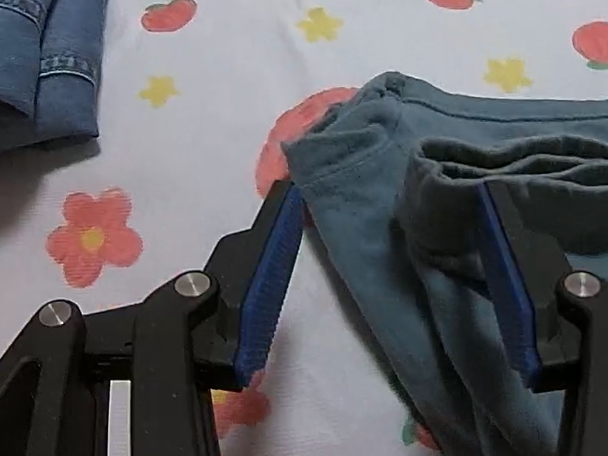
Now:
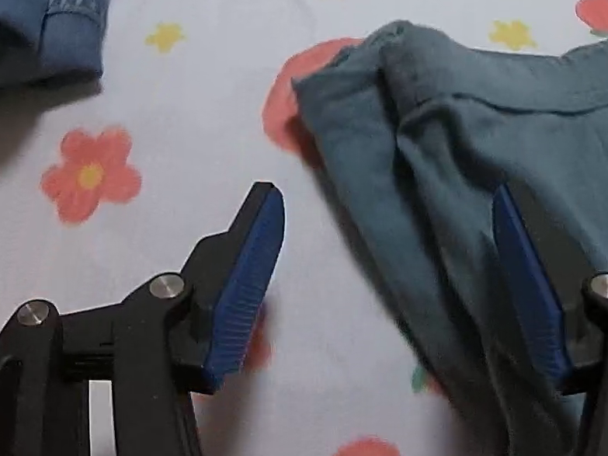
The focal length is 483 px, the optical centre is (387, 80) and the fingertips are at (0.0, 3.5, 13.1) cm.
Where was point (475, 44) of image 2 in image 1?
[468, 90]
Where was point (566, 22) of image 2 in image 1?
[562, 55]
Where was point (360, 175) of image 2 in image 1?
[350, 242]
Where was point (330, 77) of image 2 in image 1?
[318, 142]
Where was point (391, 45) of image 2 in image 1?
[379, 103]
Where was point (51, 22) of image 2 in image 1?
[45, 86]
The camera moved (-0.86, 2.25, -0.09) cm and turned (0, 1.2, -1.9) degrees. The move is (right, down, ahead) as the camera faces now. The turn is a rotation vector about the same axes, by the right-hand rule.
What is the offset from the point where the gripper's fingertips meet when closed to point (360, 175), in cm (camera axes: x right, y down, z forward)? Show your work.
In image 1: (350, 242)
Lens distortion: small
With the camera's turn undone = (350, 242) rotated by (0, -1.2, 1.9) degrees = (334, 241)
Shift in y = 241 − 175 = 66 px
Pixels from centre = 241 − 80 = 161 px
Depth = (focal length × move down − pixels from centre × move ahead) / shift = (483 × 2.25 − 161 × (-0.09)) / 66 = (1086.75 − (-14.49)) / 66 = 1101.24 / 66 = 16.7 cm
Right of the camera = (x − centre x) × depth / focal length = (360 − 387) × 16.7 / 483 = -0.9 cm
Down from the camera = (y − centre y) × depth / focal length = (175 − 80) × 16.7 / 483 = 3.3 cm
From the fingertips = (right, down, depth) − fingertips = (-0.9, 3.3, 16.7) − (0.0, 3.5, 13.1) = (-0.9, -0.2, 3.6) cm
Between the fingers? no
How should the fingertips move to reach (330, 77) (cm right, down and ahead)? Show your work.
In image 1: (318, 142)
Lens distortion: small
With the camera's turn undone = (318, 142) rotated by (0, -1.2, 1.9) degrees = (306, 140)
Shift in y = 140 − 77 = 63 px
Pixels from centre = 140 − 80 = 60 px
Depth = (focal length × move down − pixels from centre × move ahead) / shift = (483 × 2.25 − 60 × (-0.09)) / 63 = (1086.75 − (-5.4)) / 63 = 1092.15 / 63 = 17.3 cm
Right of the camera = (x − centre x) × depth / focal length = (330 − 387) × 17.3 / 483 = -2.0 cm
Down from the camera = (y − centre y) × depth / focal length = (77 − 80) × 17.3 / 483 = -0.1 cm
From the fingertips = (right, down, depth) − fingertips = (-2.0, -0.1, 17.3) − (0.0, 3.5, 13.1) = (-2.0, -3.6, 4.2) cm
Between the fingers? no
